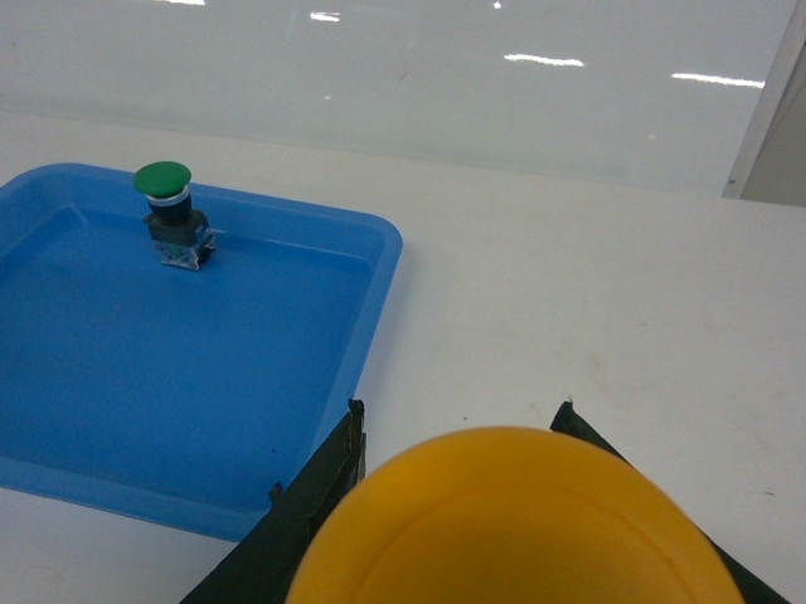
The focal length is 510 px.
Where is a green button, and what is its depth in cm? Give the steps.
Location: (160, 179)
Edges: (134, 179), (189, 179)
Apparent span = 189 - 134 = 55 px
Real span: about 3.7 cm
Distance = focal length * real span / apparent span = 510 * 3.7 / 55 = 34.3 cm
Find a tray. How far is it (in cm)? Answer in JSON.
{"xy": [166, 390], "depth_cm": 31.3}
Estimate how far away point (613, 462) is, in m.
0.083
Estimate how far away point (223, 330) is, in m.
0.349
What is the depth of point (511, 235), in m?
0.455
